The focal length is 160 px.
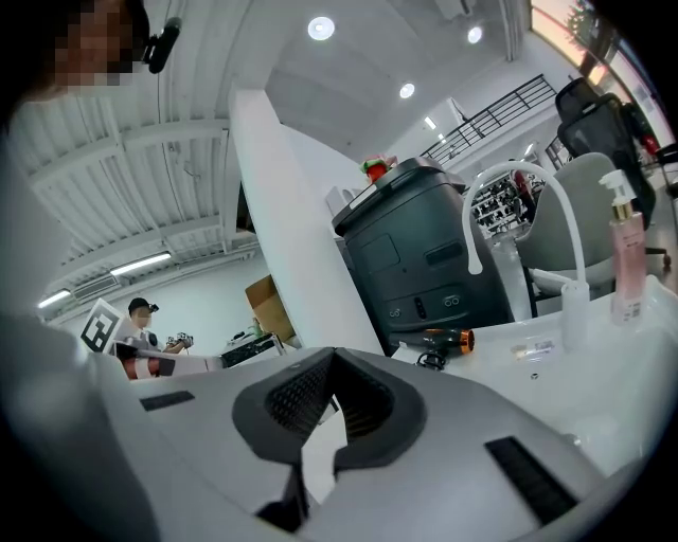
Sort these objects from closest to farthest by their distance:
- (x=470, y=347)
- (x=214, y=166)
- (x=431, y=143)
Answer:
(x=470, y=347) < (x=214, y=166) < (x=431, y=143)

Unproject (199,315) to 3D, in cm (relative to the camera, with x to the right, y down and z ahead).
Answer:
(-325.8, 113.4, 299.8)

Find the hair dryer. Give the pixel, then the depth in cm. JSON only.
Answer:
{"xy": [449, 340], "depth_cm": 30.3}

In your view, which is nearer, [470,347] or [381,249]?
[470,347]

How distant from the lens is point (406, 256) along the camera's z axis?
557 millimetres

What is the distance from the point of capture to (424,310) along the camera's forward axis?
550mm

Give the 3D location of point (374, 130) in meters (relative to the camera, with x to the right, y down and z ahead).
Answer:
(1.162, -4.383, 4.118)

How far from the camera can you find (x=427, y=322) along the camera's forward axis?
0.55m

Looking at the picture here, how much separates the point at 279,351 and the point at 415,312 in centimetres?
81.6

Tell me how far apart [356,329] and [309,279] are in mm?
284

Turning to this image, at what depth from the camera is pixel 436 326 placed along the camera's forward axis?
0.53 metres

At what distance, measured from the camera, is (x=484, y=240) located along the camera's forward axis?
438 mm

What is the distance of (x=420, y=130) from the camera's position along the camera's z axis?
13.596 feet

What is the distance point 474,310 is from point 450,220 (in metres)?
0.31

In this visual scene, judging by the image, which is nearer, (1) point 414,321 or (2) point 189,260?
(1) point 414,321

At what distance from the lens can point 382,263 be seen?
2.072 feet

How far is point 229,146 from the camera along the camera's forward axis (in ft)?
3.97

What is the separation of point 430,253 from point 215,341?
4373 mm
